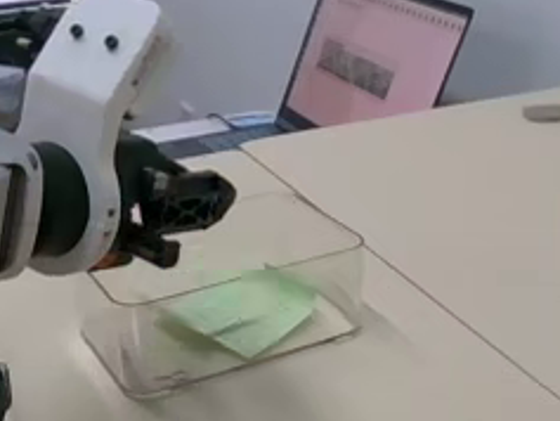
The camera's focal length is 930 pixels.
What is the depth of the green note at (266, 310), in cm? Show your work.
Actual span ≈ 7.6 cm
Edge pixels: (197, 334), (316, 294)
Apparent span = √((316 - 197)² + (334 - 294)²) = 126 px
Distance from the camera = focal length · actual span / apparent span = 930 · 7.6 / 126 = 56.1 cm
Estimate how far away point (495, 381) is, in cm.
47.2
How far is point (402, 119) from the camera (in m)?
0.846
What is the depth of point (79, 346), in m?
0.520
